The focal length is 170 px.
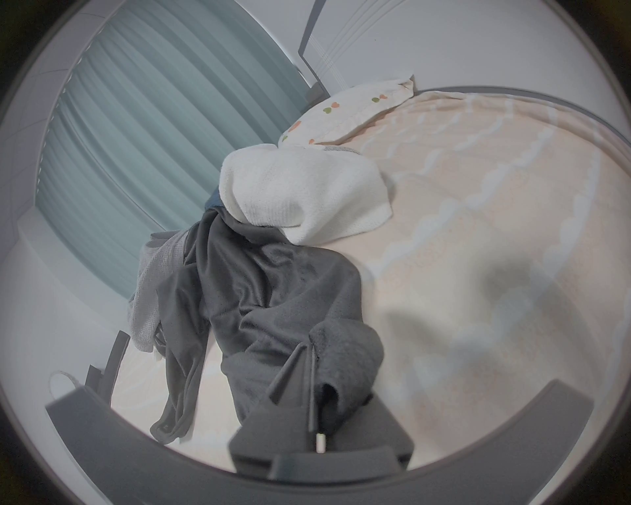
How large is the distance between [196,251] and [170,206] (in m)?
1.572

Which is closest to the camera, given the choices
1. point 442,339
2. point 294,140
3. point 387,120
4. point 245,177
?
point 442,339

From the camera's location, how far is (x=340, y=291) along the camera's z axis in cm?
11.3

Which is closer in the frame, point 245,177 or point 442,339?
point 442,339

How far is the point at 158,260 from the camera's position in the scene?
200mm

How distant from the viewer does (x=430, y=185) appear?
13.2cm

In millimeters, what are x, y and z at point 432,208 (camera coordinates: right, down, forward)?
(93, -35, 116)

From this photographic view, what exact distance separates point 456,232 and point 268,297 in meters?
0.163

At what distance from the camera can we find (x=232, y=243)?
170mm

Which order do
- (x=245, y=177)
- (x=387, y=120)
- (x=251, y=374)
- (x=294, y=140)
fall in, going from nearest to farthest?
(x=251, y=374)
(x=245, y=177)
(x=387, y=120)
(x=294, y=140)

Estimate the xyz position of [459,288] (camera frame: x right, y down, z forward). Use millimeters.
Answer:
(79, 19, 75)

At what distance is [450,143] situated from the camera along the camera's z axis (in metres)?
0.150

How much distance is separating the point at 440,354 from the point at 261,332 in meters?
0.122

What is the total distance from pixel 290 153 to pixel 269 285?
124 mm

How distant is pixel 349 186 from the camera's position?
12.8cm

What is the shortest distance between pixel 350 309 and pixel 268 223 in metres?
0.111

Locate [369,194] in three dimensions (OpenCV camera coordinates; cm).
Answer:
(4.5, -4.8, 13.3)

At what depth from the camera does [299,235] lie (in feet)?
0.506

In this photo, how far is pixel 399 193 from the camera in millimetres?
148

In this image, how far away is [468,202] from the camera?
9.8 cm

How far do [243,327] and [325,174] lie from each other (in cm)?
15.3

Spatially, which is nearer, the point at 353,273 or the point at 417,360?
the point at 417,360

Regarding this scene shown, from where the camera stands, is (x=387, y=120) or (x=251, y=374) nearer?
(x=251, y=374)
